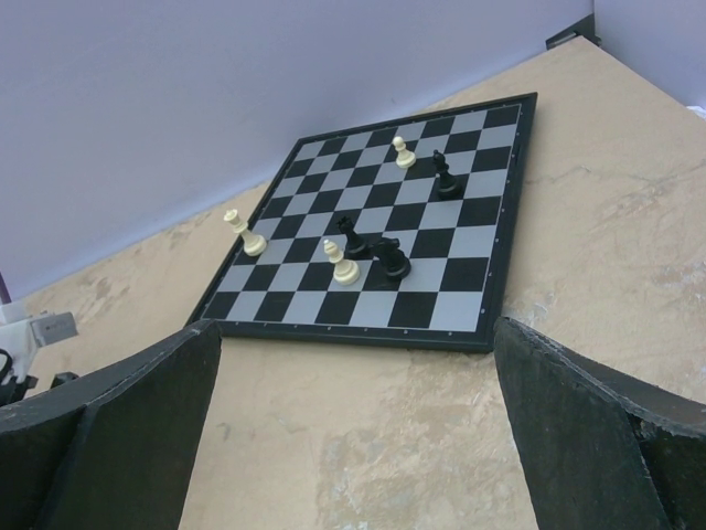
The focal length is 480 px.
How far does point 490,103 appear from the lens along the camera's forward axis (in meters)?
0.525

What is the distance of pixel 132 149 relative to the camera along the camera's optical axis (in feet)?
2.150

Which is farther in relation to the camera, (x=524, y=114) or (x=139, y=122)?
(x=139, y=122)

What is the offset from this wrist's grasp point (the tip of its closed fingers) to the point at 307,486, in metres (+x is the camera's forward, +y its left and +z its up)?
(0.193, 0.032, -0.131)

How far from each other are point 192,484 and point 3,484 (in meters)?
0.368

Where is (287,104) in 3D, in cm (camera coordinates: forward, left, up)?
(64.0, 8.7, 21.3)

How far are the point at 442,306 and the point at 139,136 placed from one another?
1.617ft

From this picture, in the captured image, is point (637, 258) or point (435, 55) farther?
point (435, 55)

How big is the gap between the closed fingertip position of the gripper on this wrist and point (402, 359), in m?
0.240

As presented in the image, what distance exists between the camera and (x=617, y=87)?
489 mm

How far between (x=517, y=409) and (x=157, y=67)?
612 mm

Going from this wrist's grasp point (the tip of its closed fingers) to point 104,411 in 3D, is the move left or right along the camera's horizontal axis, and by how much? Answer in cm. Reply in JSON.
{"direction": "left", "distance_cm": 4.3}

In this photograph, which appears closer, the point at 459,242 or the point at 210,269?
the point at 459,242

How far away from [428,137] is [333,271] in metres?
0.197

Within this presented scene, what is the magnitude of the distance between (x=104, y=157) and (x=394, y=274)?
0.480 metres

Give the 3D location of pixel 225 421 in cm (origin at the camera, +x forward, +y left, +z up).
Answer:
(41.2, 11.0, -13.5)

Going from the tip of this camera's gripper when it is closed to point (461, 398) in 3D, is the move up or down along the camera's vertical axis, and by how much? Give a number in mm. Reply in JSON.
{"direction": "down", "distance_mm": 66}

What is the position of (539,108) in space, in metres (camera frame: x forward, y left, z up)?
(0.522, -0.205, 0.171)

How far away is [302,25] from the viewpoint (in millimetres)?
577

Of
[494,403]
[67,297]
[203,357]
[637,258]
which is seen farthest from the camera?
[67,297]

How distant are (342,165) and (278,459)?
34.0 centimetres

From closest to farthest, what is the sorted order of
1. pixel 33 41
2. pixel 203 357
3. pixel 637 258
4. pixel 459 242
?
pixel 203 357
pixel 637 258
pixel 459 242
pixel 33 41

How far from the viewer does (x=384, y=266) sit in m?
0.409

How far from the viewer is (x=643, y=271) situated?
34.3 centimetres

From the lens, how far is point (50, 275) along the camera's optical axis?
780 millimetres

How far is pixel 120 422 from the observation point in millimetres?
88

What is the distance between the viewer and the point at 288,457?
36.3 cm
